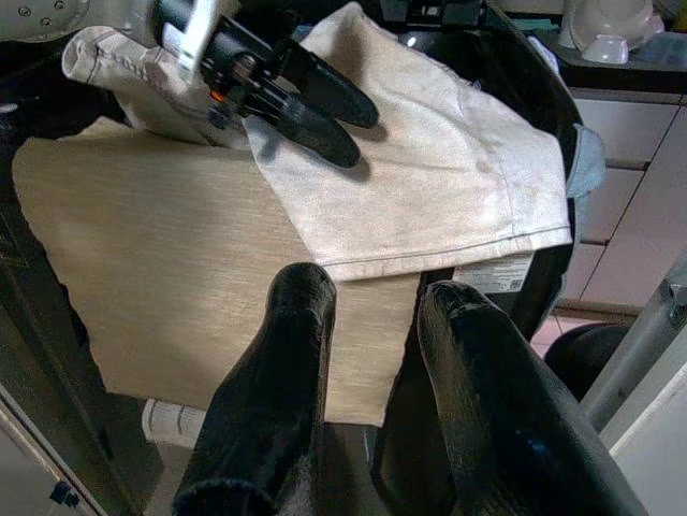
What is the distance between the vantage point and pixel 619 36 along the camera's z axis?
880 millimetres

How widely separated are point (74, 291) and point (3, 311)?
0.13 metres

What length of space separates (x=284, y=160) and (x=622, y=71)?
2.795ft

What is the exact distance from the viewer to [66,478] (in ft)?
2.00

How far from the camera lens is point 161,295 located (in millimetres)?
389

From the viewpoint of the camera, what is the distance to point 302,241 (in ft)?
1.11

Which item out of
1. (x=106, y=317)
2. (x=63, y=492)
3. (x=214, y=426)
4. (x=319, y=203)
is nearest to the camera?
(x=214, y=426)

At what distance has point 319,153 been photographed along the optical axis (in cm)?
27.2

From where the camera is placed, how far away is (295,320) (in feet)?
0.24

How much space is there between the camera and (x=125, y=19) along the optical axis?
265 mm

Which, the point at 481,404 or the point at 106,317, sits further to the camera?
the point at 106,317

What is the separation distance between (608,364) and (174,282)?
38.7 cm

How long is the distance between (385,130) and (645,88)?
0.81 m

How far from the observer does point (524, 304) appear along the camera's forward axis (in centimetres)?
38.1

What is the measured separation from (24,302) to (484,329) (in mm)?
553

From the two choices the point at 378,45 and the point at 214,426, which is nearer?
the point at 214,426

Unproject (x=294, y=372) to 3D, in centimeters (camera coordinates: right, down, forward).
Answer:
(-0.7, 1.8, 6.3)

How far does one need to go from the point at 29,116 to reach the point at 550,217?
44.8 centimetres

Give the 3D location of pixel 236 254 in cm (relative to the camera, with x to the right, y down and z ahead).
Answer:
(-8.6, 0.2, 35.5)

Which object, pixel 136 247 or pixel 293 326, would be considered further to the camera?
pixel 136 247

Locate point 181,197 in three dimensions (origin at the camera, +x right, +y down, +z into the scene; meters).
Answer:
(-0.124, -0.043, 0.337)

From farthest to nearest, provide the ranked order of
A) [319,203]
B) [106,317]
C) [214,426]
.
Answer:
1. [106,317]
2. [319,203]
3. [214,426]

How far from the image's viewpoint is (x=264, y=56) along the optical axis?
0.794 ft
